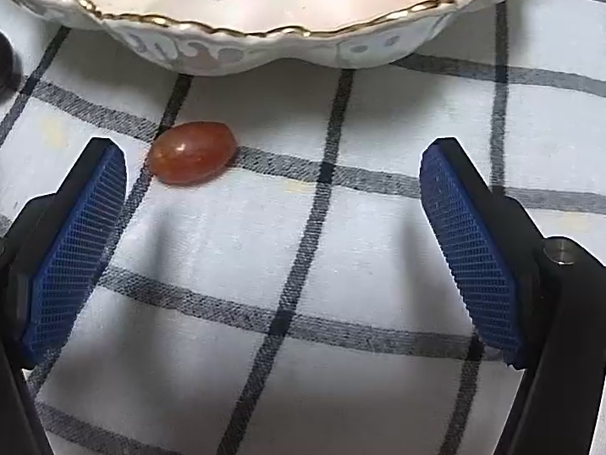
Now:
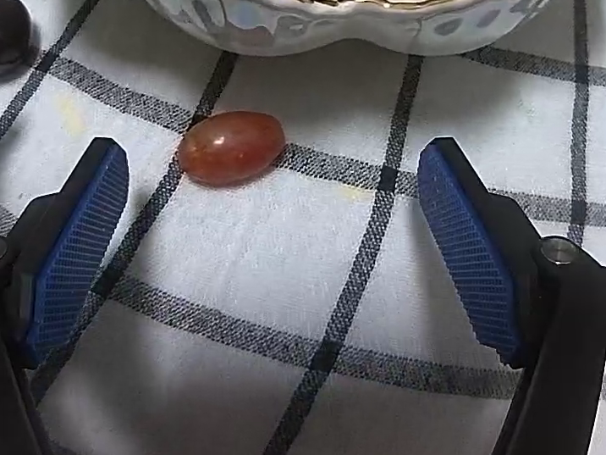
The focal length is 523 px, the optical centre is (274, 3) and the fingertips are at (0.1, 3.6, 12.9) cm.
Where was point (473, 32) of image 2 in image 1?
[384, 50]
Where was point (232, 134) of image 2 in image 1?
[191, 141]
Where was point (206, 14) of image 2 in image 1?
[161, 48]
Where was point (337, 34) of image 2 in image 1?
[272, 56]
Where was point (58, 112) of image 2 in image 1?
[42, 129]
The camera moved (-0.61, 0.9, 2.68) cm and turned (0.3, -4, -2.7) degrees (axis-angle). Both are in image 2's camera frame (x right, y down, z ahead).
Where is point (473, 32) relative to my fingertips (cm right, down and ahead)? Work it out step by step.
Match in image 1: (384, 50)
Lens distortion: too large to triangulate
Estimated depth ≈ 11.7 cm
Right of the camera ≈ 4.7 cm
Down from the camera ≈ 0.7 cm
Offset = (right, down, depth) − fingertips = (4.7, 0.7, 11.7) − (0.1, 3.6, 12.9) = (4.6, -2.9, -1.2) cm
Is that point where the fingertips would close? no
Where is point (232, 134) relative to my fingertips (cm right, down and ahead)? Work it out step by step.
Match in image 1: (191, 141)
Lens distortion: too large to triangulate
Estimated depth ≈ 13.8 cm
Right of the camera = (x − centre x) × depth / focal length = (232 − 274) × 13.8 / 523 = -1.1 cm
Down from the camera = (y − centre y) × depth / focal length = (134 − 3) × 13.8 / 523 = 3.5 cm
Offset = (right, down, depth) − fingertips = (-1.1, 3.5, 13.8) − (0.1, 3.6, 12.9) = (-1.2, -0.1, 0.9) cm
Is that point where the fingertips would close? maybe
